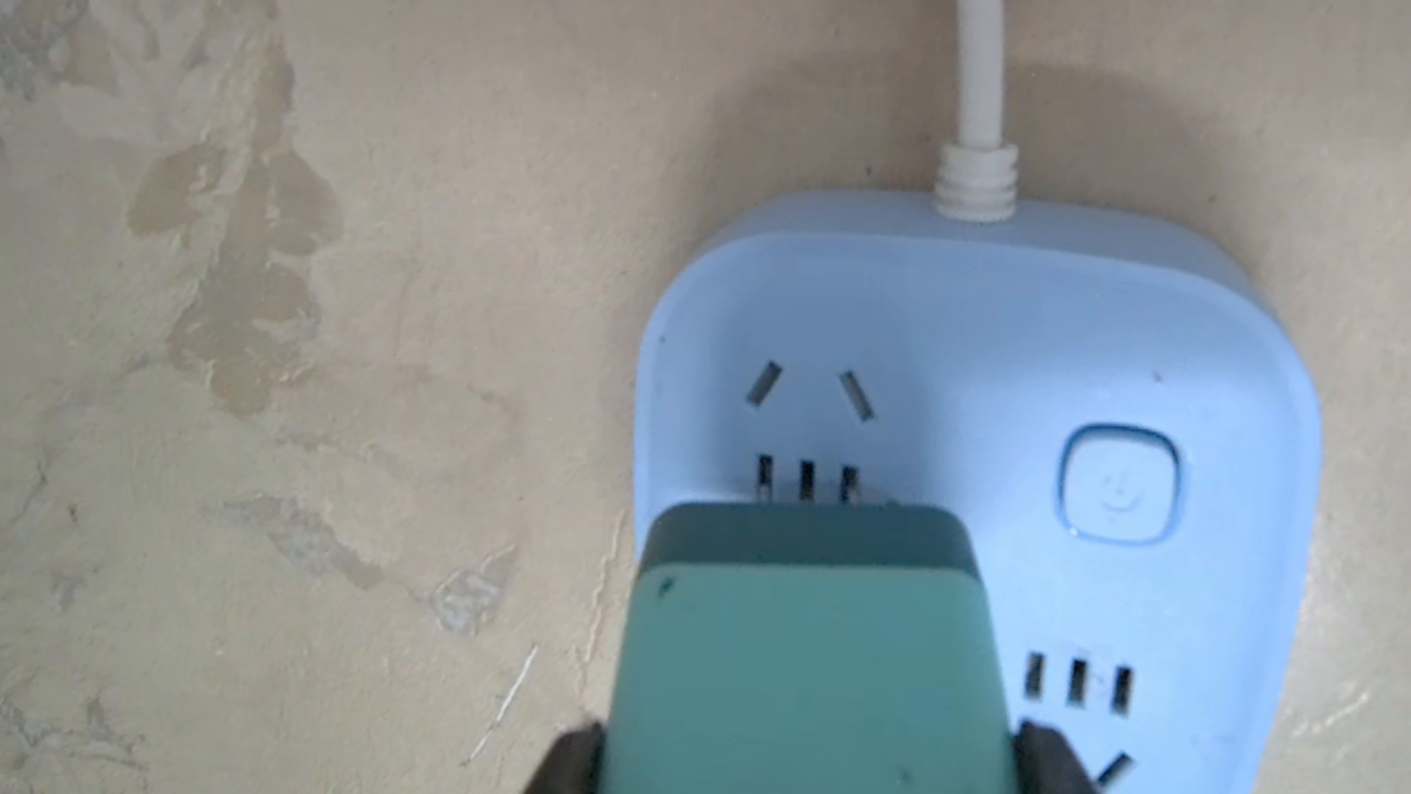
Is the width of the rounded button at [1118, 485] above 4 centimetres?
no

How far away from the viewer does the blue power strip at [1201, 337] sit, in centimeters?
12.2 centimetres

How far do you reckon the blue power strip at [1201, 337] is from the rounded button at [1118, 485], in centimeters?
2.2 centimetres

